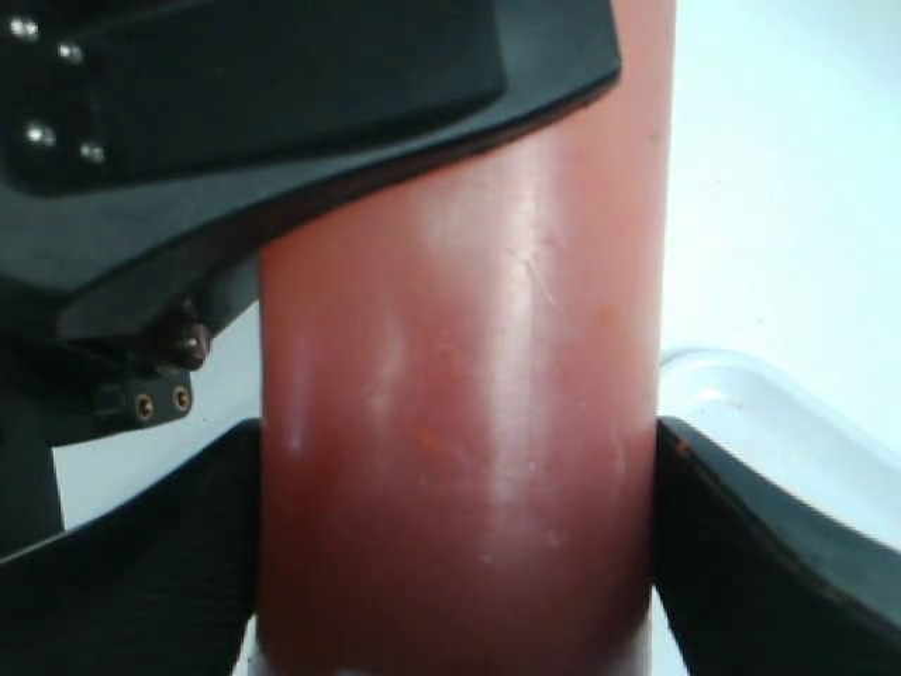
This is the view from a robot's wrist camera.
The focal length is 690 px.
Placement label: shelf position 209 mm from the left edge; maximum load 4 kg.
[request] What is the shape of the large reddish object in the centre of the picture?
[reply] It appears to be cylindrical, with straight sides.
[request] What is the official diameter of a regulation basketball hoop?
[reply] 18 inches (about 46 cm)
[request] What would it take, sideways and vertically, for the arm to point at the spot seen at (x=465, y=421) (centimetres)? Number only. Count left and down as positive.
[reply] (+0.0, -3.0)
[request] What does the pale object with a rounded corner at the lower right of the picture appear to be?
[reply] A white tray
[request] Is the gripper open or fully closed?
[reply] Open, with its fingers apart
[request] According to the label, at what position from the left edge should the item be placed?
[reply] 209 mm
